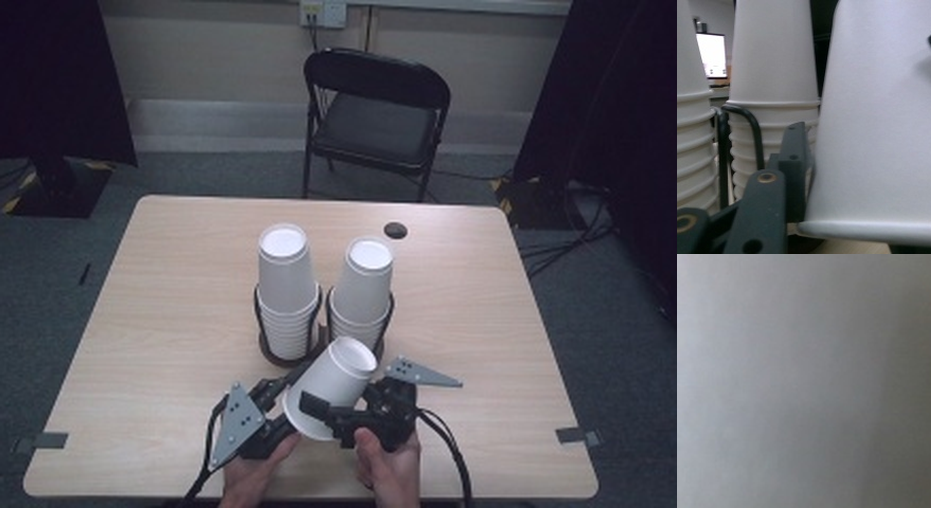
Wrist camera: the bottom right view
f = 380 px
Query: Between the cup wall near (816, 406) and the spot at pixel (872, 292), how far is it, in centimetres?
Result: 1.5 centimetres
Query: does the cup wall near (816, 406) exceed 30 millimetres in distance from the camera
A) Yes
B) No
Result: A)
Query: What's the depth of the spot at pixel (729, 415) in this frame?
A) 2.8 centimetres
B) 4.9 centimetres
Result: B)
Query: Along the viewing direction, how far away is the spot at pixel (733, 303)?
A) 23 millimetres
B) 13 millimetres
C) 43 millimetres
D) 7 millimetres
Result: C)
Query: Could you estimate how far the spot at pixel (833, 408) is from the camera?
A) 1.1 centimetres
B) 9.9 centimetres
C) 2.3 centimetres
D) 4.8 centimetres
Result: D)
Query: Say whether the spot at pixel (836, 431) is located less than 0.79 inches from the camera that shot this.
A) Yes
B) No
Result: B)
